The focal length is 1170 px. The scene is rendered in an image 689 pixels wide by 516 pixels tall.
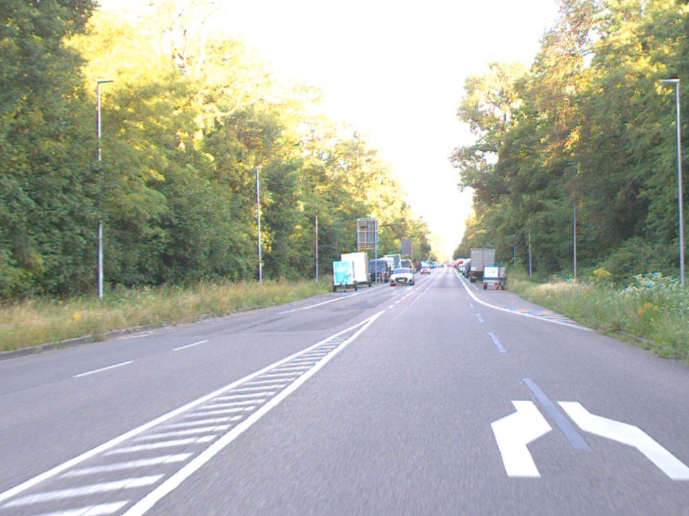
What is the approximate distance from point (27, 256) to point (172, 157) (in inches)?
739

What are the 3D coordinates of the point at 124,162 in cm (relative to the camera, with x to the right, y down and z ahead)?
(-940, -390, 5164)

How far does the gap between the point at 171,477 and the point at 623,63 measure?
71.2 metres

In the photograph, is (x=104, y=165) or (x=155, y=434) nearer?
(x=155, y=434)

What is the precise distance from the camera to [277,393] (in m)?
15.0

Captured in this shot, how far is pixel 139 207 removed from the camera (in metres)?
51.9

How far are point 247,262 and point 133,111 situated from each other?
879 inches

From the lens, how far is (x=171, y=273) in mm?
58067

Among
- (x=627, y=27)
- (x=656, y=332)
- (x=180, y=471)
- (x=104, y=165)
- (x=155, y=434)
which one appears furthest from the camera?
(x=627, y=27)

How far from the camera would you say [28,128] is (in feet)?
139

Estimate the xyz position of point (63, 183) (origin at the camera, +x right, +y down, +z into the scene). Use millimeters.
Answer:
(-10253, -2601, 44180)

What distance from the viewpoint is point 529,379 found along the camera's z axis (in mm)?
16879

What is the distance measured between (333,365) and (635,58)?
2207 inches

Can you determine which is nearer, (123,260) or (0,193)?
(0,193)

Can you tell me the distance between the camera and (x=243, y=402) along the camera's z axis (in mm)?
14115

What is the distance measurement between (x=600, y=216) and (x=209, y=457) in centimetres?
6767

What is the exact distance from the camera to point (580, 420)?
12264mm

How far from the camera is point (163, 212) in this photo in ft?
170

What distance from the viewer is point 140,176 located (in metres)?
51.1

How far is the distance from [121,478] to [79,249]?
119 ft

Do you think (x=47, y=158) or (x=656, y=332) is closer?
(x=656, y=332)

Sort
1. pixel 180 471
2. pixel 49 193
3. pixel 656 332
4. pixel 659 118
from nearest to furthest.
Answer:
pixel 180 471, pixel 656 332, pixel 49 193, pixel 659 118

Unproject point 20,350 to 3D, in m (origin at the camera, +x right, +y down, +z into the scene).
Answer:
(-6.92, 1.91, 25.98)
